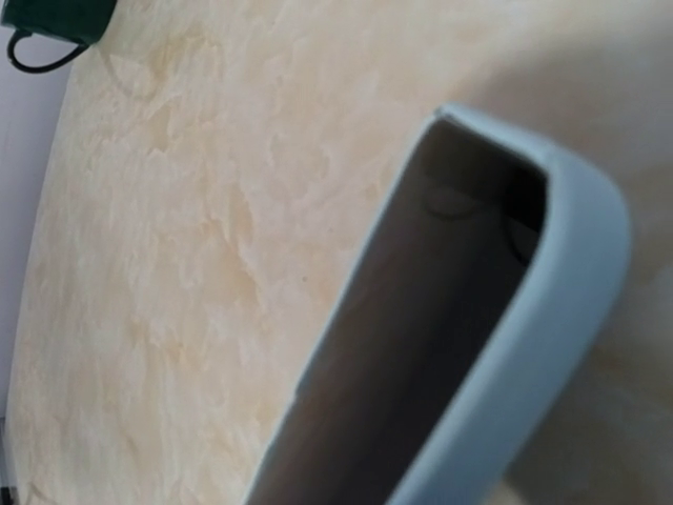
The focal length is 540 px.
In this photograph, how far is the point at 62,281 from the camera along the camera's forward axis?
1.372 ft

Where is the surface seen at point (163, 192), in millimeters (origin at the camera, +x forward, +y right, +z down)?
(262, -84, -30)

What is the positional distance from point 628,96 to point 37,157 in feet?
2.045

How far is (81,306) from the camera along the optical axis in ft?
1.187

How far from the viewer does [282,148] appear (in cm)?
18.2

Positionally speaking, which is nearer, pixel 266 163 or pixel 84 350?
pixel 266 163

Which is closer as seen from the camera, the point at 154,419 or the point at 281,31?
the point at 281,31

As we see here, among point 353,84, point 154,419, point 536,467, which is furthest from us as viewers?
point 154,419

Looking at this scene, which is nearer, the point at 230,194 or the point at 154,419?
the point at 230,194

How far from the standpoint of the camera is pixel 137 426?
25.7cm

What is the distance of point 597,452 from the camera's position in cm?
9.0

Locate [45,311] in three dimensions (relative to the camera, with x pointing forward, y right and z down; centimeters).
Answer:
(46.4, -26.7, 5.5)

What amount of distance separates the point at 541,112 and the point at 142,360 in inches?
8.76

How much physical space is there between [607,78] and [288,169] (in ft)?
0.349

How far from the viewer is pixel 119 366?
0.935ft

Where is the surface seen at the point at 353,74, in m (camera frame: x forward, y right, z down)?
(0.157, 0.007, -0.054)

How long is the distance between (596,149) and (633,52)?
0.021 meters

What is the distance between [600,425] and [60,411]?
1.343ft

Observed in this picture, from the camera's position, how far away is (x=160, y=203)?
262 mm

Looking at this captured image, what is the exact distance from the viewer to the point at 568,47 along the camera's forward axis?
103mm

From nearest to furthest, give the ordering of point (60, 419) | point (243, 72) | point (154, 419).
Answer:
1. point (243, 72)
2. point (154, 419)
3. point (60, 419)

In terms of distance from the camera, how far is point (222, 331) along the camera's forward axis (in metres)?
0.198

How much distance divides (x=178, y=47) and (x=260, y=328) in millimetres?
177
